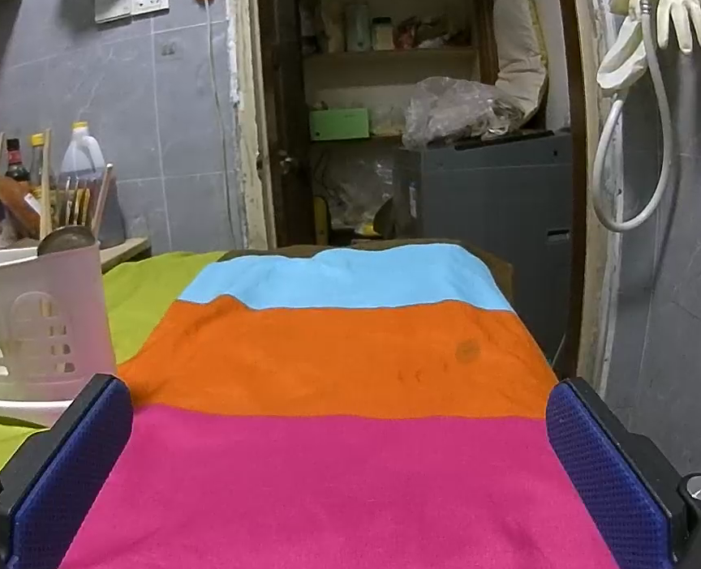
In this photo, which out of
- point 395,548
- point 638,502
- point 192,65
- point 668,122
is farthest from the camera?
point 192,65

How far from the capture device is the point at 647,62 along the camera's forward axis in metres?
0.70

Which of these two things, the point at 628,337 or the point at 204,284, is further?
the point at 628,337

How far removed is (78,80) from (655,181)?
47.84 inches

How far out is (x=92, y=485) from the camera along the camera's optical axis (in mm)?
88

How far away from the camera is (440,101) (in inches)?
53.69

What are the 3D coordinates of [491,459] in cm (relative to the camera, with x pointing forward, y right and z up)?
(26.4, 7.9, -10.0)

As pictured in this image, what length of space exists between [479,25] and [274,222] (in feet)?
4.96

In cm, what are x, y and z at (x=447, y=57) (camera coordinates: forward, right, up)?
(203.1, 44.1, 100.3)

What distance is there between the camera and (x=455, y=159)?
1.26 m

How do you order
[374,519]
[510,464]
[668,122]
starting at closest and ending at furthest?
[374,519]
[510,464]
[668,122]

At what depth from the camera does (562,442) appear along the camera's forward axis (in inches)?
4.11

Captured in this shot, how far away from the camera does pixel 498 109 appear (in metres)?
1.31

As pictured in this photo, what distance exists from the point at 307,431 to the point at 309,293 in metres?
0.25

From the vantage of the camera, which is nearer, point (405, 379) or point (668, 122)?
point (405, 379)

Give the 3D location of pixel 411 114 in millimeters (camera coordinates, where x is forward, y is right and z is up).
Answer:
(1354, 177, 480)

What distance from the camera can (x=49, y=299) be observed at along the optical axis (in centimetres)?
28.9

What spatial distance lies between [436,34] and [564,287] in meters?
1.30

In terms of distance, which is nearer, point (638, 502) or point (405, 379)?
point (638, 502)

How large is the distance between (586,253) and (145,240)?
93.6 centimetres

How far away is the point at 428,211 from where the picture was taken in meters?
1.29

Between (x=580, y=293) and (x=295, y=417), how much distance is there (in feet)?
3.03

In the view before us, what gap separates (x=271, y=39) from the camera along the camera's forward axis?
1006mm
